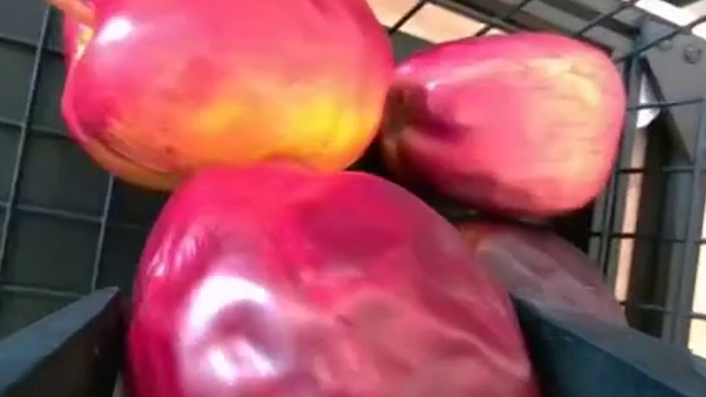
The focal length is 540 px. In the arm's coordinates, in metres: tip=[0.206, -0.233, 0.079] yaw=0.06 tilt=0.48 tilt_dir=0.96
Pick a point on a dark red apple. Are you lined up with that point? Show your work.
Dark red apple: at (328, 344)
Going straight down, the gripper lands at: (329, 321)
Gap right in the picture ≈ -0.013 m
Gap up in the picture ≈ 0.002 m
Picture right, in the arm's axes = (cos(yaw), sin(yaw)) = (cos(0.06), sin(0.06)) = (0.998, 0.060)
Picture up, in the arm's axes = (-sin(yaw), cos(yaw)) = (-0.060, 0.998)
Move = gap right × picture right + gap up × picture up = -0.013 × (0.998, 0.060) + 0.002 × (-0.060, 0.998) = (-0.013, 0.001) m
New position = tip + move = (0.206, -0.233) + (-0.013, 0.001) = (0.193, -0.232) m
Distance to move = √((-0.013)² + 0.001²) = 0.013 m
Lined up (within 0.02 m)? 0.013 < 0.02, so yes
